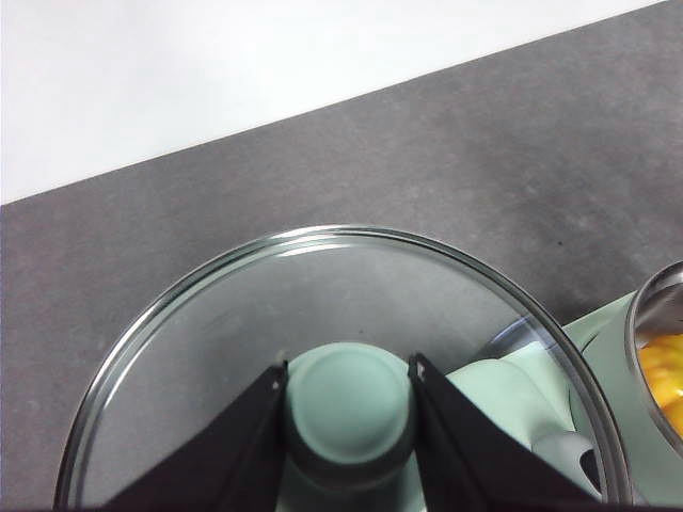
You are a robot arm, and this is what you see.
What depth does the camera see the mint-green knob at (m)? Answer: 0.101 m
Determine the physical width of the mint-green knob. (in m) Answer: 0.027 m
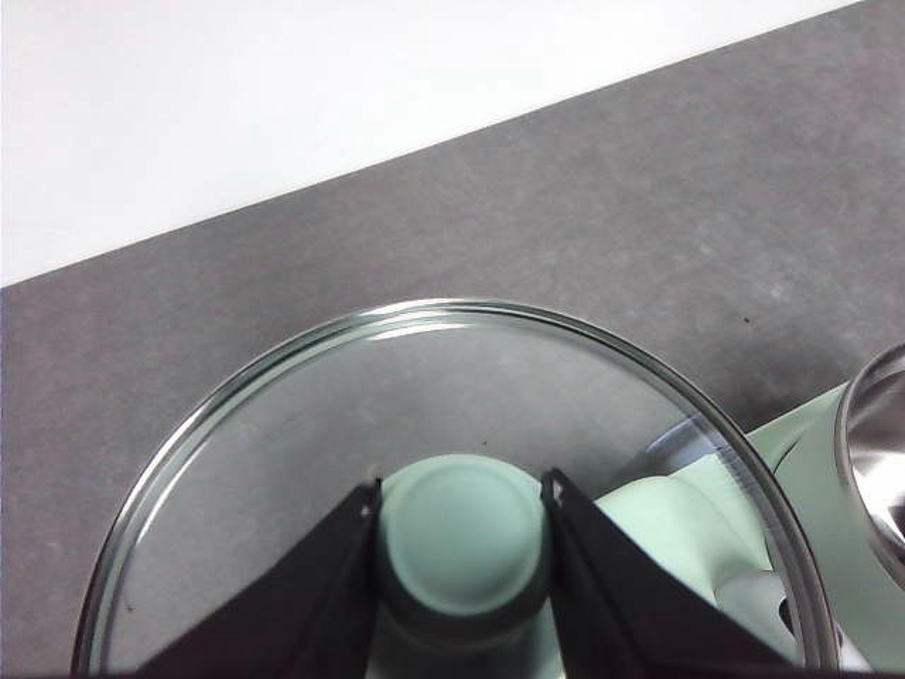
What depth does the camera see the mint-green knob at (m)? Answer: 0.103 m
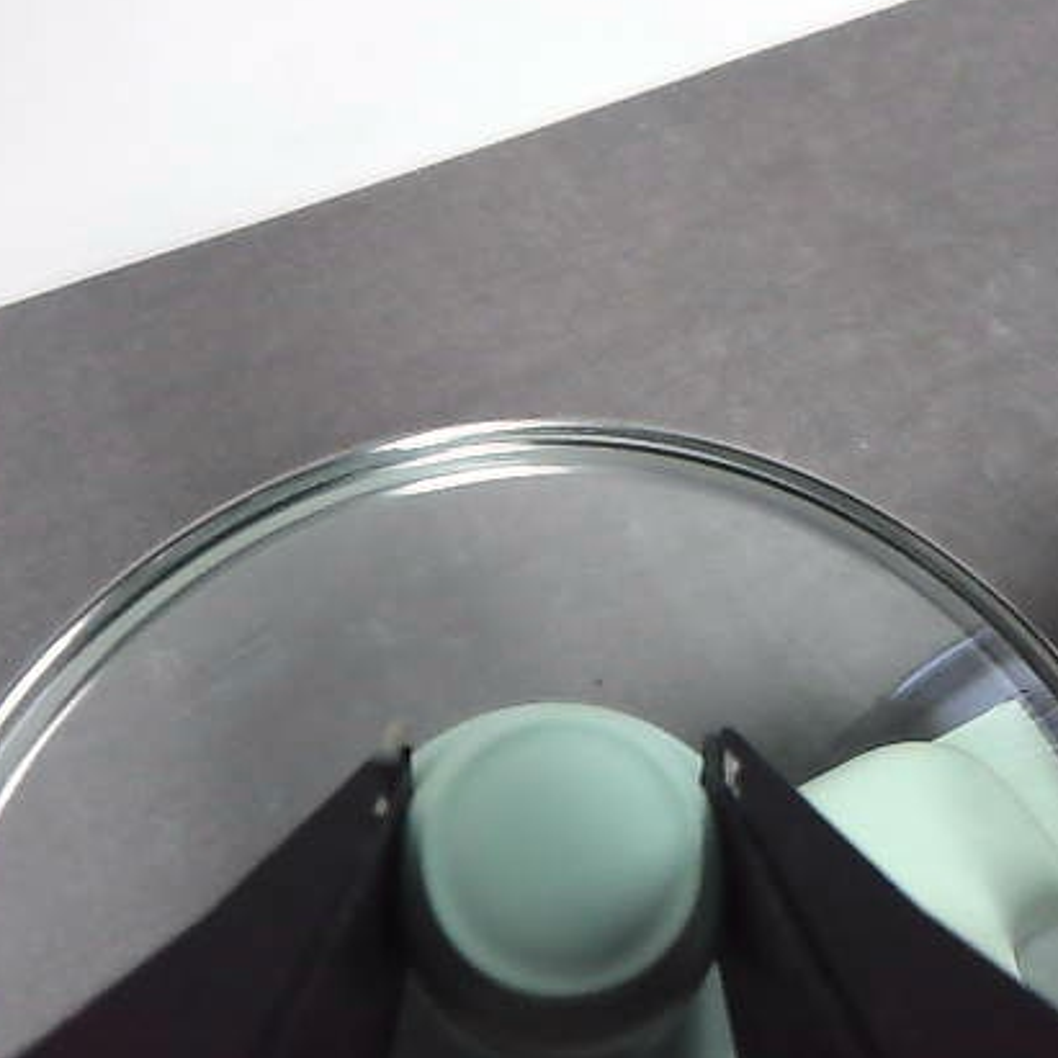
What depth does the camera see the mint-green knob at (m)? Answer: 0.102 m
